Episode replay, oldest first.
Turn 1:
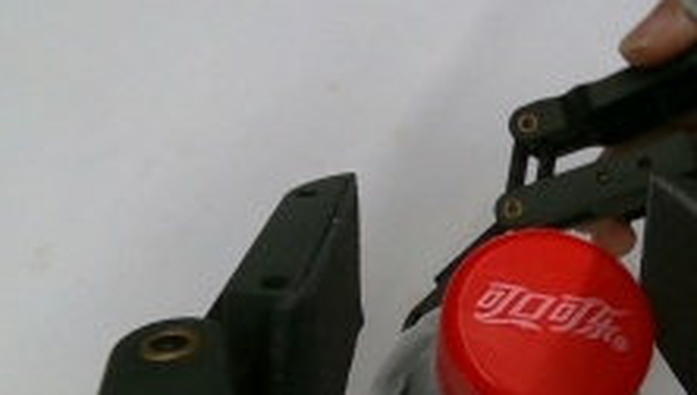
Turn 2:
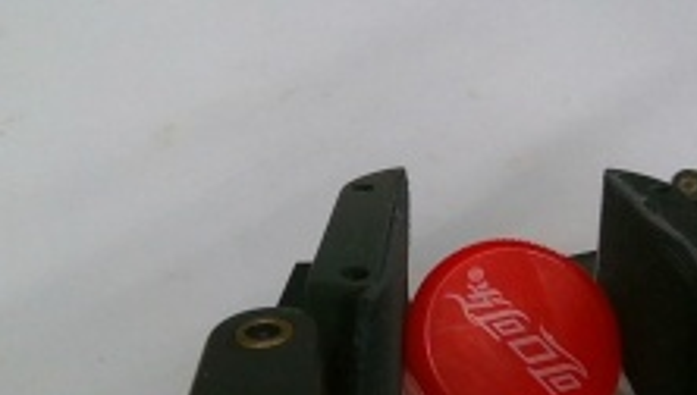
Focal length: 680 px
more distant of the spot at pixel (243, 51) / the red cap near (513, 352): the spot at pixel (243, 51)
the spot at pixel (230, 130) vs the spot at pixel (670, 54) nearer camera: the spot at pixel (230, 130)
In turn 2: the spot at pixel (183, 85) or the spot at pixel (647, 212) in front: the spot at pixel (647, 212)
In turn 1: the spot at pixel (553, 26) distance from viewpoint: 38.2 centimeters
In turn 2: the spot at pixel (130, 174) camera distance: 29.7 centimeters
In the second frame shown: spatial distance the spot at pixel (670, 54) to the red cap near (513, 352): 38.5 centimeters
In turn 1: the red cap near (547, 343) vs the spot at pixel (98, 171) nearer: the red cap near (547, 343)
